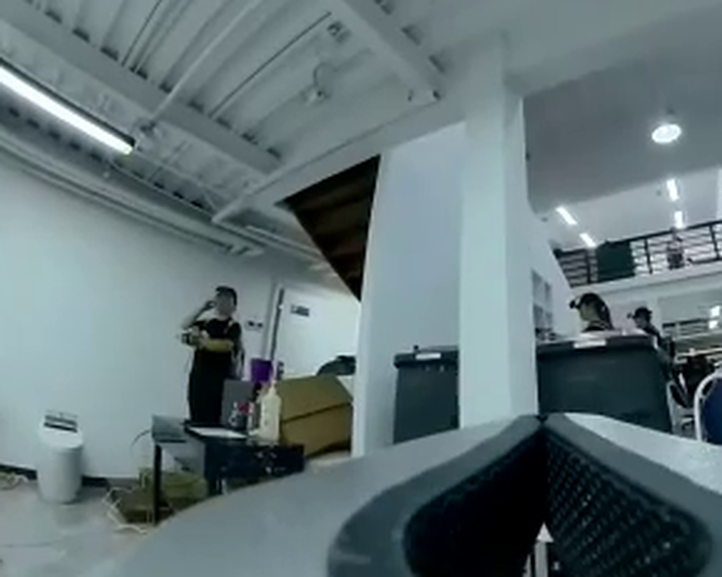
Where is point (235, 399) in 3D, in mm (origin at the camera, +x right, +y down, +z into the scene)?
(-966, 823, 3034)

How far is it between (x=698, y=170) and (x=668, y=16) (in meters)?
6.08

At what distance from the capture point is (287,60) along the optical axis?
2.21 meters

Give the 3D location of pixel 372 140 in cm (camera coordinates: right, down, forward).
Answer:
(3.0, -95.4, 242.2)

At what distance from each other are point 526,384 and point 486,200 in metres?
0.77

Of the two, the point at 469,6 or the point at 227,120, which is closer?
the point at 469,6

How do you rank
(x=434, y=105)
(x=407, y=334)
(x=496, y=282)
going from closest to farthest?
(x=496, y=282) → (x=434, y=105) → (x=407, y=334)

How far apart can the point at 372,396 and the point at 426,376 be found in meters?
0.37

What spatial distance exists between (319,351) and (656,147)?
661.6cm

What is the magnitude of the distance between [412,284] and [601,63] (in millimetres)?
1693

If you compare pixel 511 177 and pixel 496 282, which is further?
pixel 511 177

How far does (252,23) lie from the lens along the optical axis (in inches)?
77.89

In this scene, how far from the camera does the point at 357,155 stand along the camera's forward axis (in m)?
2.62

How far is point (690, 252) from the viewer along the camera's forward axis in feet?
16.88

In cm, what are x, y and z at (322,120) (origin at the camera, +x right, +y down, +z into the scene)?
(-33.7, -118.9, 270.8)

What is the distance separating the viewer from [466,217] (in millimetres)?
1532

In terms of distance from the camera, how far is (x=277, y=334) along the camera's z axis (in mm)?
4934

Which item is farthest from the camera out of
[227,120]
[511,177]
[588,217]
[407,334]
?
[588,217]

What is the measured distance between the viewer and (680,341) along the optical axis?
5189mm

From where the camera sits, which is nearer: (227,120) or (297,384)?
(297,384)

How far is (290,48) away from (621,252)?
6.80m

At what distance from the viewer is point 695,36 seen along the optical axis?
3.287 feet

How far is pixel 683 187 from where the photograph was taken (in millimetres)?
5303
